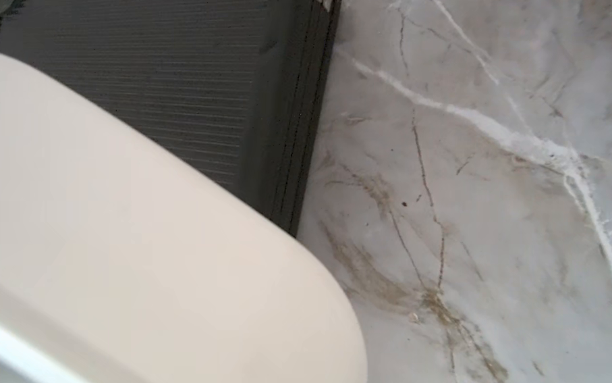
Tell me the distance from the viewpoint to point (x=521, y=204). Round it. Tell me briefly. -> Its depth is about 24 cm.
need distance point (x=409, y=327) to point (x=521, y=204)
Round it. Tell me briefly. -> Straight line: 9 cm.
Estimate the real-world distance between point (x=232, y=57) and point (x=373, y=266). Round it. Tell me briefly. -> That's roughly 14 cm.
How much distance separates the camera from point (x=527, y=358)? Round it. Tell me briefly. -> Maybe 22 cm.
